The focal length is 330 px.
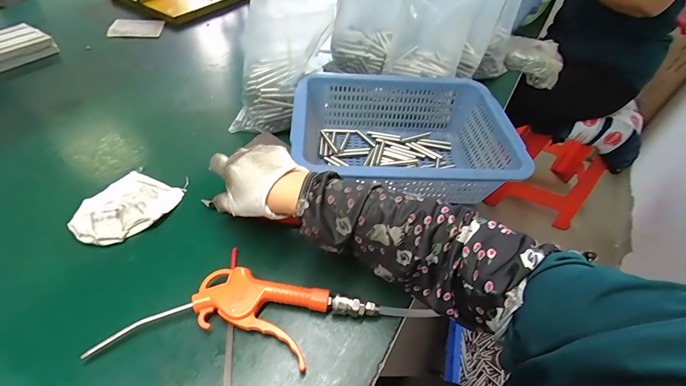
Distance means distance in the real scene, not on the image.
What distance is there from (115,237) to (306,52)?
1.215ft

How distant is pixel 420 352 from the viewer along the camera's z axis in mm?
961

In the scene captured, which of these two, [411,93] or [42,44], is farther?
[42,44]

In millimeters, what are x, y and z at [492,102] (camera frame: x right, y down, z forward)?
(230, -140, 506)

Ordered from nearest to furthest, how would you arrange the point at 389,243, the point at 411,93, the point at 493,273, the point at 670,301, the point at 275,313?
1. the point at 670,301
2. the point at 493,273
3. the point at 389,243
4. the point at 275,313
5. the point at 411,93

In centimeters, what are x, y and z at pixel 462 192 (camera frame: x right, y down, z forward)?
(16.3, -0.1, 44.9)

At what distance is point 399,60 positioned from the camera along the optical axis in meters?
0.62

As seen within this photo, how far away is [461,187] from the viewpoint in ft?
1.45

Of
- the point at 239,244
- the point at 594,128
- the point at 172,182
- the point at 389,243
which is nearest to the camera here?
the point at 389,243

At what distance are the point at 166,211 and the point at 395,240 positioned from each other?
0.31m

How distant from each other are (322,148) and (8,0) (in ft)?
3.10

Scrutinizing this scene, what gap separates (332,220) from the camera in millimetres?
319

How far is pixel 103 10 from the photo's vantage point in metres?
0.86

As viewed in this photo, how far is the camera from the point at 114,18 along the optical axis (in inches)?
33.17

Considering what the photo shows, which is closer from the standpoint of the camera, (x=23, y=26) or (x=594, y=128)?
(x=23, y=26)

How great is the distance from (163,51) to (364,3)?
1.509 feet

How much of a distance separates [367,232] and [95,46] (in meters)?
0.81

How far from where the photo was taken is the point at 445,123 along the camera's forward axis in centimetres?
58.6

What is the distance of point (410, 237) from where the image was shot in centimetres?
30.9

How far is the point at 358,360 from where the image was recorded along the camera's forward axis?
1.096 ft

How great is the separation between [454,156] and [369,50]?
265 mm

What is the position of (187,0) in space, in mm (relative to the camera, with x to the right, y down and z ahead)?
(-450, -556, 949)

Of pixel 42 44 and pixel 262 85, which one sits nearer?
pixel 262 85
